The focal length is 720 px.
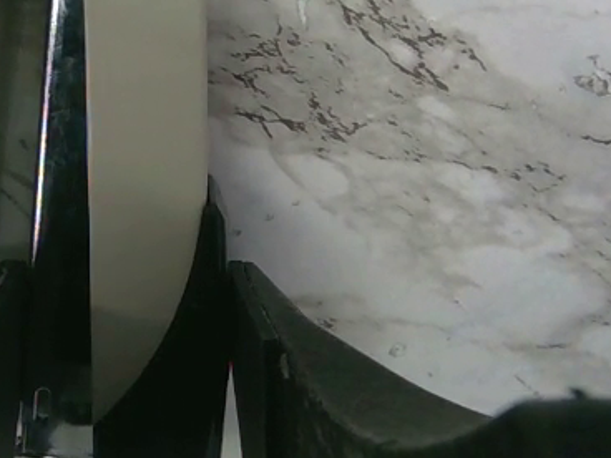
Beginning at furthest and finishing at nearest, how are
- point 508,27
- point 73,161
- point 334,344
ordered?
point 508,27
point 73,161
point 334,344

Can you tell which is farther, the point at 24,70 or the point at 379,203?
the point at 379,203

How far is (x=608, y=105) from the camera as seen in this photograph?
0.152 meters

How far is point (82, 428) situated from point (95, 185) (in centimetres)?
5.1

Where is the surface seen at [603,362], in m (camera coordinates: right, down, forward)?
(0.061, 0.028, 0.169)

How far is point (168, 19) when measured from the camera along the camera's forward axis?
114mm

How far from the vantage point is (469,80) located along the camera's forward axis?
0.147 m

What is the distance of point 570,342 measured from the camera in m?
0.166

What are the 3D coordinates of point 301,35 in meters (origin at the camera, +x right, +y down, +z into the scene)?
(-0.001, -0.038, 0.141)

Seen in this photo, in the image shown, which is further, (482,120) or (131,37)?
(482,120)

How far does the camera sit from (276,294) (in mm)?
123

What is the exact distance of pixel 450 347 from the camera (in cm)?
16.4

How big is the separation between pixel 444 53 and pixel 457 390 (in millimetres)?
72

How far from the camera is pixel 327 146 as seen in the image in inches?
5.84

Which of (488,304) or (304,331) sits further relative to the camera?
(488,304)

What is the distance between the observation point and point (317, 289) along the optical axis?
0.157m

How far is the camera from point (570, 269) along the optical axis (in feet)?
0.529

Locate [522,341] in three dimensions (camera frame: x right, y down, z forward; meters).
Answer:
(0.044, 0.023, 0.165)

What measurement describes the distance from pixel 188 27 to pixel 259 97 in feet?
0.102

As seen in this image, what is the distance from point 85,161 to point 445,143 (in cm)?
7.2

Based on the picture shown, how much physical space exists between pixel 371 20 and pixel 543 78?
1.38 inches

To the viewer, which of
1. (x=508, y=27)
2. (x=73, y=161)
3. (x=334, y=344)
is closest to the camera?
(x=334, y=344)
